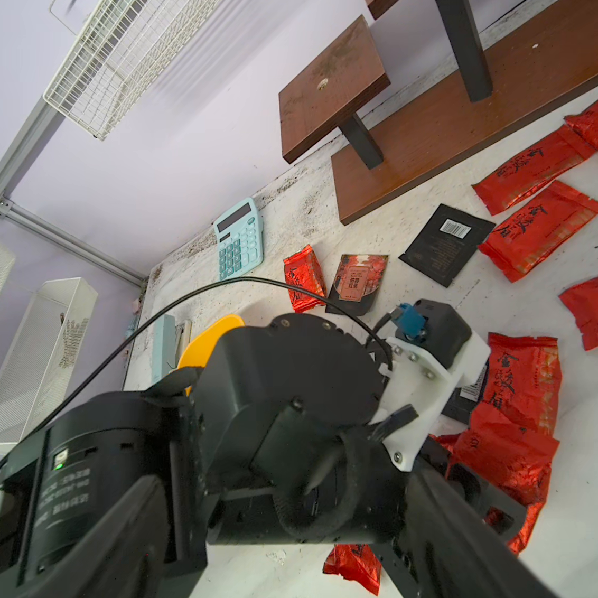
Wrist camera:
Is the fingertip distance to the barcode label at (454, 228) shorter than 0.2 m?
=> no
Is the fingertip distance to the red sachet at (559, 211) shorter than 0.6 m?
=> yes
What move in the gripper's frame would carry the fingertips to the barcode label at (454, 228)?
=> right 0.208 m, then down 0.045 m, then forward 0.366 m
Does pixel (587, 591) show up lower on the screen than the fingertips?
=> yes
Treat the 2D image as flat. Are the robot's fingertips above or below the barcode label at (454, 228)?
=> below
